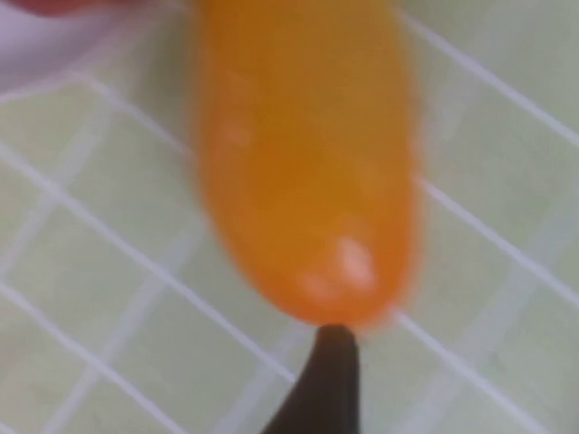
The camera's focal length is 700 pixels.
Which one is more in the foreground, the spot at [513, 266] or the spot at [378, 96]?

the spot at [378, 96]

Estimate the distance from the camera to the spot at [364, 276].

7.6 in

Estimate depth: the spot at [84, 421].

10.2 in

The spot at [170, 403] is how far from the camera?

10.0 in

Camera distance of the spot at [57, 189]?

10.5 in

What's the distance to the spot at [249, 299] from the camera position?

9.9 in

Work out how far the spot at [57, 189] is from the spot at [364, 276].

5.2 in

